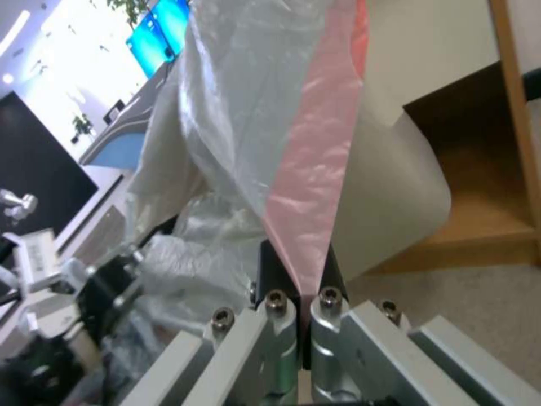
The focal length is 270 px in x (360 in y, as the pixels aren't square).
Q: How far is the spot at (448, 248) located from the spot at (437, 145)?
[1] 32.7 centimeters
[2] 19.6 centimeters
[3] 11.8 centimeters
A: [2]
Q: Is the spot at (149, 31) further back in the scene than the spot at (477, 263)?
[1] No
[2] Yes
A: [2]
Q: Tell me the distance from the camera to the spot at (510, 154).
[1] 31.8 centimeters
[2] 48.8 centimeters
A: [2]
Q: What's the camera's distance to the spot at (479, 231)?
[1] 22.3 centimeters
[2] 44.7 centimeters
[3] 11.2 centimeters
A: [2]
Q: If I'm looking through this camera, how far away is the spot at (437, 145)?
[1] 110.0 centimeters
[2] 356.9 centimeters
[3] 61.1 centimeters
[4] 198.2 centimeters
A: [3]
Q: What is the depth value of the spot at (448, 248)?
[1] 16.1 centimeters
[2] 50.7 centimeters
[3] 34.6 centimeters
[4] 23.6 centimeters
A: [2]
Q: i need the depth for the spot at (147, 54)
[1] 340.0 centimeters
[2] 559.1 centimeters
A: [2]
